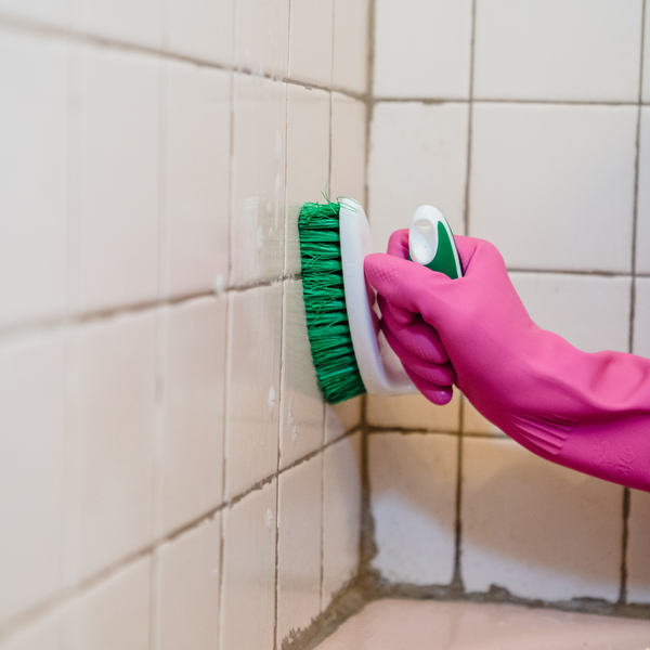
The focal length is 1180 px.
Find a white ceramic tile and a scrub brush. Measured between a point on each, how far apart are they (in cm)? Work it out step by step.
White ceramic tile: at (112, 441), depth ≈ 53.3 cm
Scrub brush: at (354, 300), depth ≈ 72.1 cm
Gap across the image ≈ 13.3 cm
Depth gap = 72.1 - 53.3 = 18.8 cm
Straight-line distance = √(gap across the image² + depth gap²) = √(13.3² + 18.8²) = 23.0 cm
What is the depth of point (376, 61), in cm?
84.5
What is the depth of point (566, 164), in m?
0.825
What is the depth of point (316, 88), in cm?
73.6
